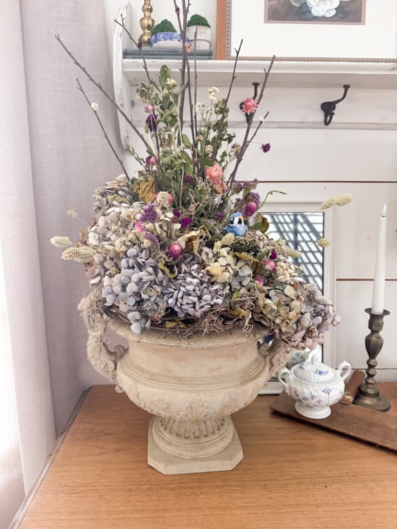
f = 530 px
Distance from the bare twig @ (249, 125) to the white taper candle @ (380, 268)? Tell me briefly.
approx 42.8 centimetres
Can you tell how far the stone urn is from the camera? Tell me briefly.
Depth: 86.1 centimetres.
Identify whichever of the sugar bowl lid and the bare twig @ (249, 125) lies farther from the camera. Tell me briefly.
It's the sugar bowl lid.
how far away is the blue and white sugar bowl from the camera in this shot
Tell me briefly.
Roughly 101.8 centimetres from the viewpoint.
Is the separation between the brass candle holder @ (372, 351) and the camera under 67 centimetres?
No
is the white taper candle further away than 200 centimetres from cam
No
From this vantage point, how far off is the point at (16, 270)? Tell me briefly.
Estimated at 100.5 centimetres.
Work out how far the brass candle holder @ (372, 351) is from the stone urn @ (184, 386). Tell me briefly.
That's roughly 45.6 centimetres.
